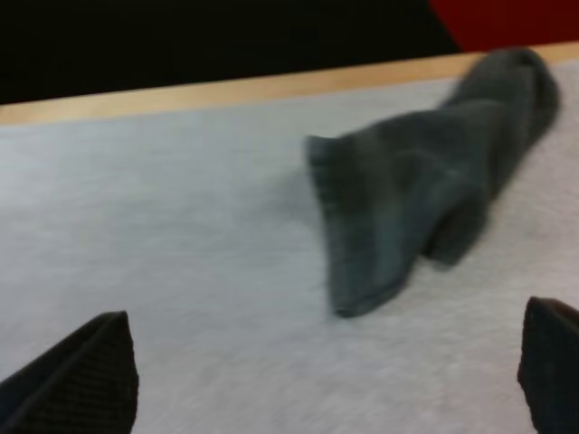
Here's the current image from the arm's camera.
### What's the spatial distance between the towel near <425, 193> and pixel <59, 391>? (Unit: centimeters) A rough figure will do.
38 cm

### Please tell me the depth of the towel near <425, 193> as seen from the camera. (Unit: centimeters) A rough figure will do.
43 cm

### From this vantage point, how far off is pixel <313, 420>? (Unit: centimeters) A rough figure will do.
40 cm

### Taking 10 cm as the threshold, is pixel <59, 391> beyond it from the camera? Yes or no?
no

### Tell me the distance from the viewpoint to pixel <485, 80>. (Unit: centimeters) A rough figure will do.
46 cm

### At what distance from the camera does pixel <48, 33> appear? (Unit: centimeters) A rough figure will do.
101 cm

